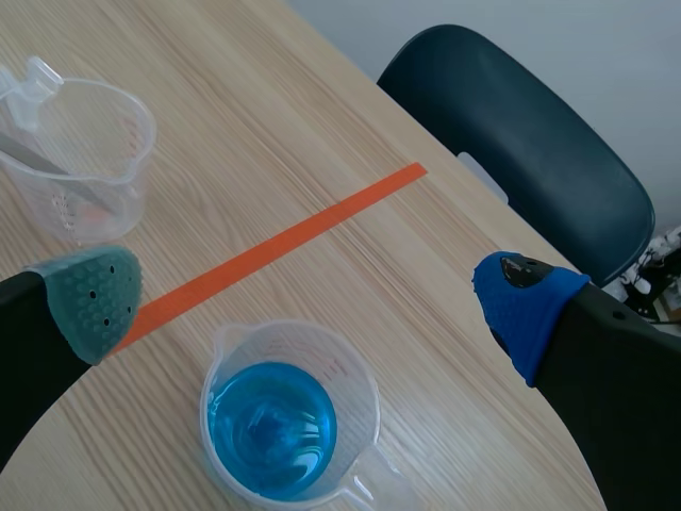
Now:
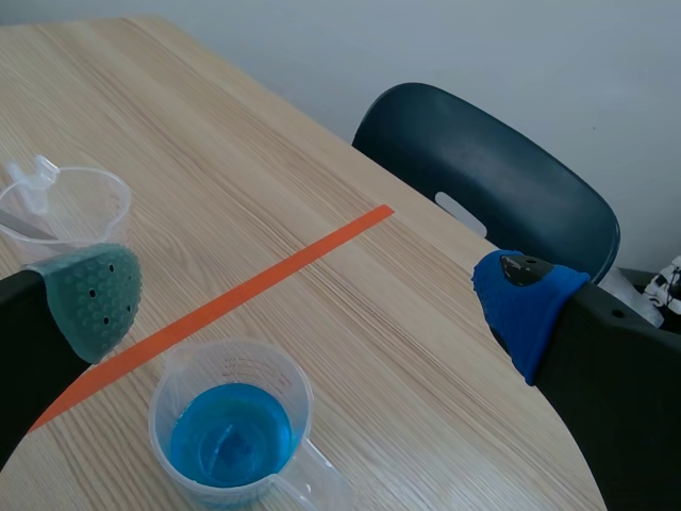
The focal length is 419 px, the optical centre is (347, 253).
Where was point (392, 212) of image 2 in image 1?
[425, 172]
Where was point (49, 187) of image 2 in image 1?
[46, 99]
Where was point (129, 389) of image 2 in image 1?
[146, 355]
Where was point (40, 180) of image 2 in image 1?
[36, 89]
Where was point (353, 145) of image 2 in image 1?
[380, 84]
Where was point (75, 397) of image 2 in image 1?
hidden
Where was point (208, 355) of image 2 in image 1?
[258, 335]
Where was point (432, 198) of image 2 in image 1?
[458, 158]
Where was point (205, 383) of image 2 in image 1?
[246, 362]
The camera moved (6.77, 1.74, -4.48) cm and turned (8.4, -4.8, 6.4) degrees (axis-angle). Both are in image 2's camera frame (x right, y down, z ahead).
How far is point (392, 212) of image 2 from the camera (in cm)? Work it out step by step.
Match in image 1: (425, 172)
Lens distortion: small
Without the rotation = (425, 172) rotated by (-8.4, 4.8, -6.4) degrees = (454, 223)
Shift in x = 454 - 392 = 62 px
Pixels from centre = 454 - 347 = 107 px
Depth = (focal length * move right - pixels from centre * move ahead) / shift = (419 * 6.77 - 107 * (-4.48)) / 62 = (2836.63 - (-479.36)) / 62 = 3315.99 / 62 = 53.5 cm
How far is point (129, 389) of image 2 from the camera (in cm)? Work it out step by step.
Match in image 1: (146, 355)
Lens distortion: small
Without the rotation = (146, 355) rotated by (-8.4, 4.8, -6.4) degrees = (195, 439)
Shift in x = 195 - 129 = 66 px
Pixels from centre = 195 - 347 = -152 px
Depth = (focal length * move right - pixels from centre * move ahead) / shift = (419 * 6.77 - (-152) * (-4.48)) / 66 = (2836.63 - 680.96) / 66 = 2155.67 / 66 = 32.7 cm
